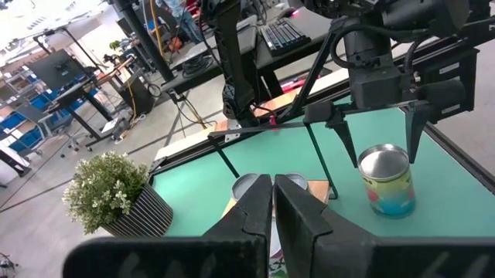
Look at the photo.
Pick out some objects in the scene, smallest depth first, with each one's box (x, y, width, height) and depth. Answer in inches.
- tin can: [358, 144, 58, 74]; 13.6 in
- potted plant: [63, 151, 110, 86]; 19.6 in
- black keyboard: [261, 18, 50, 38]; 41.1 in
- black monitor: [27, 49, 58, 41]; 141.2 in
- blue storage bin: [30, 94, 19, 17]; 179.3 in
- blue storage bin: [0, 111, 25, 18]; 179.9 in
- office chair: [38, 111, 52, 41]; 185.2 in
- blue storage bin: [9, 141, 17, 12]; 186.0 in

